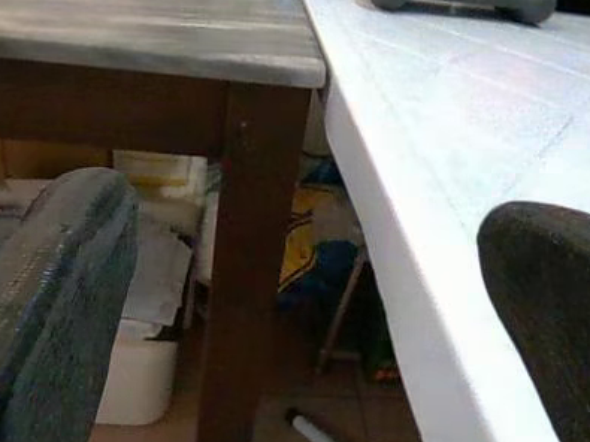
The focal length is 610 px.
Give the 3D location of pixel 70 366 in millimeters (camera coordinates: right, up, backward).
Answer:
(-26, -17, -71)

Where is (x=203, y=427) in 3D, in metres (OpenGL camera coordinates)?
(-0.099, -0.223, -0.674)

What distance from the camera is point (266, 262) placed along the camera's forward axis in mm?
539

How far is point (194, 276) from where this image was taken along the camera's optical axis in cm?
99.1

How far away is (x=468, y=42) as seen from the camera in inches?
21.62

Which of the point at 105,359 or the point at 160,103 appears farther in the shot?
the point at 160,103

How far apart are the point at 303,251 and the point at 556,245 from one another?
777 mm

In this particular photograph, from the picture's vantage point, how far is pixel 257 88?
433mm

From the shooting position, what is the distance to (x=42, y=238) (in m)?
0.075

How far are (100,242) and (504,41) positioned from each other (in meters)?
0.570

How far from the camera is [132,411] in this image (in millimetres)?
974

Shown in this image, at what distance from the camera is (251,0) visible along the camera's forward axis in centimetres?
55.1

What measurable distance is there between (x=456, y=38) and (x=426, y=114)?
220 millimetres

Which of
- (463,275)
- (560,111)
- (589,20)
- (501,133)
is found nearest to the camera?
(463,275)

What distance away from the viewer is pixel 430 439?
0.200 m

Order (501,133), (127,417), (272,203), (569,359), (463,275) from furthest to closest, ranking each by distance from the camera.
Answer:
(127,417) → (272,203) → (501,133) → (463,275) → (569,359)

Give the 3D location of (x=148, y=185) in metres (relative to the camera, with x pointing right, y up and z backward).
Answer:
(-0.255, 0.062, -1.047)

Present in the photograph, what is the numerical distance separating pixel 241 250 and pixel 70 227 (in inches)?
17.87

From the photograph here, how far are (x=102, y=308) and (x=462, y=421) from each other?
138mm

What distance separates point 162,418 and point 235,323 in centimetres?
51.1

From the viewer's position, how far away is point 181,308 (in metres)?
0.912

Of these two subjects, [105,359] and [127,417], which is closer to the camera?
[105,359]

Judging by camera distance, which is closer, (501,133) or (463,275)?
(463,275)
